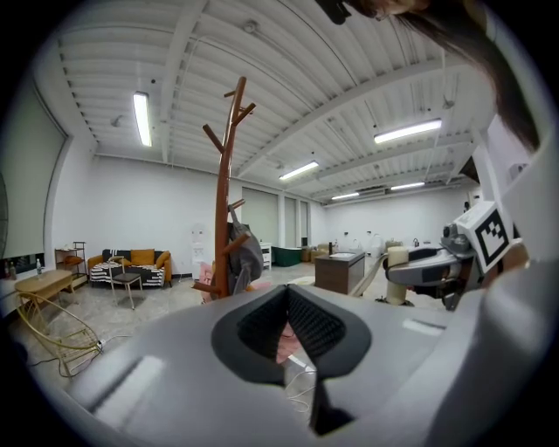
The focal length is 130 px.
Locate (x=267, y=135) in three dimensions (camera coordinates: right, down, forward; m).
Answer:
(-0.267, -1.594, 2.183)

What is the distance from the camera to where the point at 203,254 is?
2642mm

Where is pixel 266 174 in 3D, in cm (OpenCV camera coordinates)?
(-45.7, -141.5, 379.3)

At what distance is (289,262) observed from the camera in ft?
13.061

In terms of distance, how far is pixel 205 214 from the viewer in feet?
9.827

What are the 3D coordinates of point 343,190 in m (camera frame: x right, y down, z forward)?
(2.241, -1.111, 4.459)

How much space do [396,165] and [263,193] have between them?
414.2cm

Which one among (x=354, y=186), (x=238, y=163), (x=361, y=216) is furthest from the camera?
(x=361, y=216)

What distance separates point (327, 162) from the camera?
3150 millimetres

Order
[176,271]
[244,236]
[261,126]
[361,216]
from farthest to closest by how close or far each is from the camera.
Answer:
[361,216]
[176,271]
[261,126]
[244,236]

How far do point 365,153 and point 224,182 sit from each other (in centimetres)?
341.2

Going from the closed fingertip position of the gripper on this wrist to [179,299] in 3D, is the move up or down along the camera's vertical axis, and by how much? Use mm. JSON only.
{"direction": "down", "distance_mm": 1188}

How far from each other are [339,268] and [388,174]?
12.724 ft

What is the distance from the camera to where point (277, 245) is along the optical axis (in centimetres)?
447.9

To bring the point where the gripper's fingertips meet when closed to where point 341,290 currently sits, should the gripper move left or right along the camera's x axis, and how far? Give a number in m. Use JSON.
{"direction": "right", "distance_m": 0.714}

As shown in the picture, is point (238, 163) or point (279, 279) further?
point (238, 163)

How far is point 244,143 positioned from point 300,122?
1.200 m

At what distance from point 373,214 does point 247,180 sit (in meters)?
4.680

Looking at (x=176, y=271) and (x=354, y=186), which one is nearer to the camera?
(x=176, y=271)

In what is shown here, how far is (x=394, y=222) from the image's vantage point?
13.038 ft

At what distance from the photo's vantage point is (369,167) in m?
3.122

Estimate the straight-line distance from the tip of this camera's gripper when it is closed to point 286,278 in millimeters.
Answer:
3077

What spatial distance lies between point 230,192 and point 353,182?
4.064 metres

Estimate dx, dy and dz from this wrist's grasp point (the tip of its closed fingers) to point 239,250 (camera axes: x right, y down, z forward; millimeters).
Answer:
(-117, 22, 216)

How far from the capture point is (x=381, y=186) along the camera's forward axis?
13.447 ft

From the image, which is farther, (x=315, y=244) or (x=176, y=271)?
(x=315, y=244)

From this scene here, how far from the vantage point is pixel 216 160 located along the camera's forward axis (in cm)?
287.0
